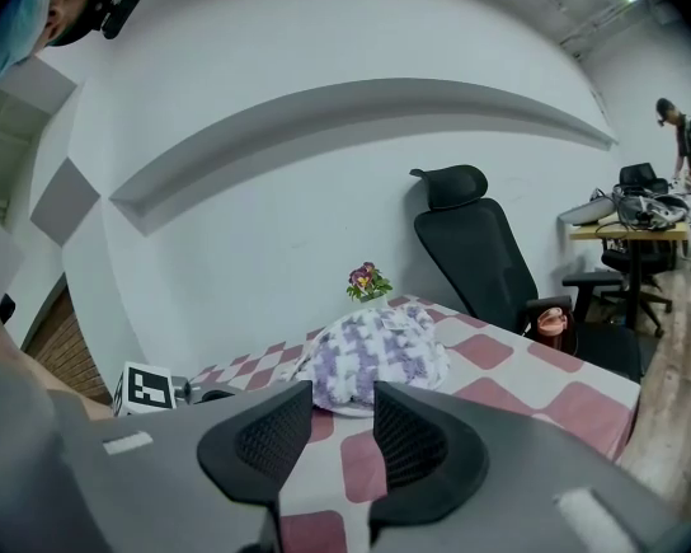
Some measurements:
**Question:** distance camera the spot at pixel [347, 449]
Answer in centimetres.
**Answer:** 16.9 cm

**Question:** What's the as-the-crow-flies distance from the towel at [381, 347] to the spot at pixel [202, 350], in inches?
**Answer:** 28.7 in

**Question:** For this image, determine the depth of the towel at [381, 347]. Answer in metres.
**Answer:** 0.257 m

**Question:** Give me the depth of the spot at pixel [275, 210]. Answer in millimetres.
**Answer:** 621 mm

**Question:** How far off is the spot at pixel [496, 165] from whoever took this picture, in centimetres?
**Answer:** 73.0 cm

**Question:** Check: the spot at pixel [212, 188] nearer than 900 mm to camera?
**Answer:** yes

